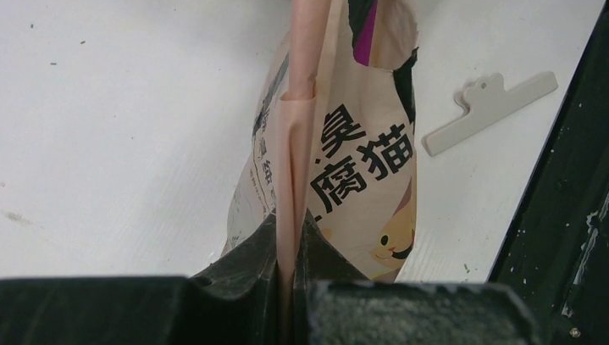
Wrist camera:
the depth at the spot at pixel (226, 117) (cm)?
37.4 centimeters

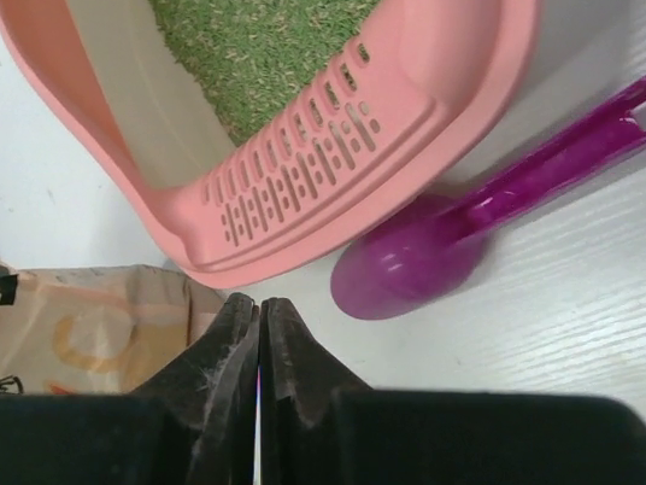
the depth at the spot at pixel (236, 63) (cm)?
37.6 centimeters

